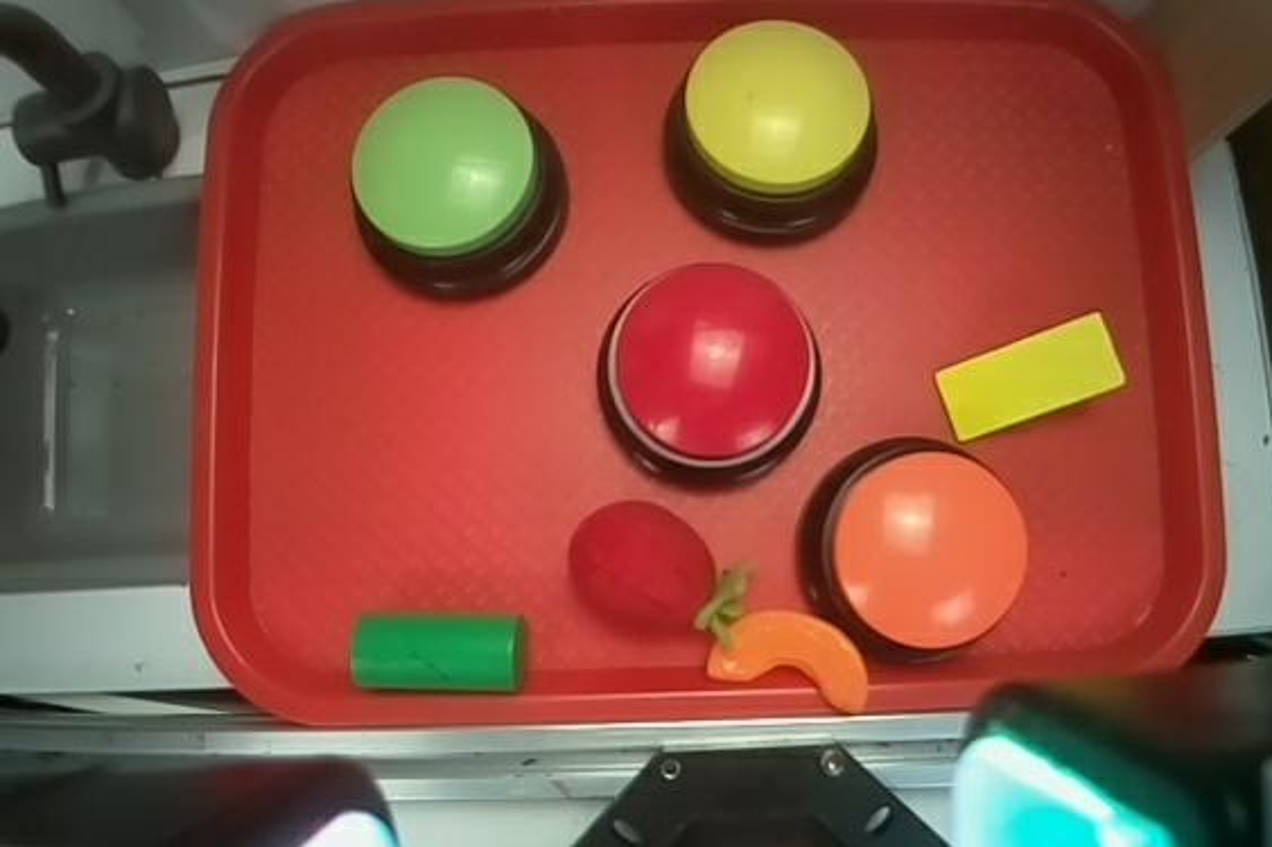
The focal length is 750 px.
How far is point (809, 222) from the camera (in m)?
0.29
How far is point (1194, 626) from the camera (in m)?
0.28
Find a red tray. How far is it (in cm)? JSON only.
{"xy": [452, 547], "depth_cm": 29.1}
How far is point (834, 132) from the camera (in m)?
0.27
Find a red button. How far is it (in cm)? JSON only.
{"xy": [710, 367], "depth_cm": 26.2}
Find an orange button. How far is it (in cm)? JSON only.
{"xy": [927, 547], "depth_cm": 26.4}
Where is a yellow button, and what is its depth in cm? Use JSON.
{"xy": [778, 107], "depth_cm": 26.8}
